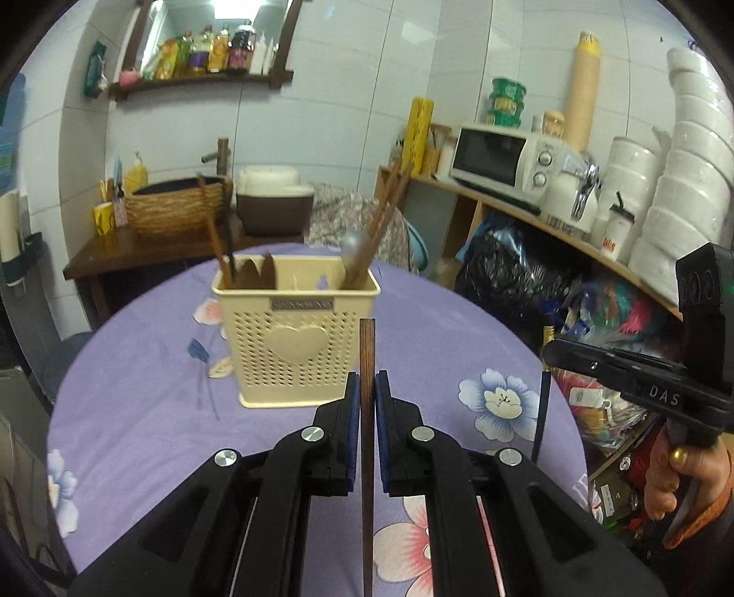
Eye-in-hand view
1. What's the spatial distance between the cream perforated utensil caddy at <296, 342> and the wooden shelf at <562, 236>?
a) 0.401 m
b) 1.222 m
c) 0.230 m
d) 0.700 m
d
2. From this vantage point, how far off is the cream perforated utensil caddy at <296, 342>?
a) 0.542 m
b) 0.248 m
b
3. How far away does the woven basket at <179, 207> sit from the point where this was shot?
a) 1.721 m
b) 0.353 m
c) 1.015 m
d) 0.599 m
d
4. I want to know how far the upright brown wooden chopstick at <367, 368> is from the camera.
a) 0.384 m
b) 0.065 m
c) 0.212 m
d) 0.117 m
d
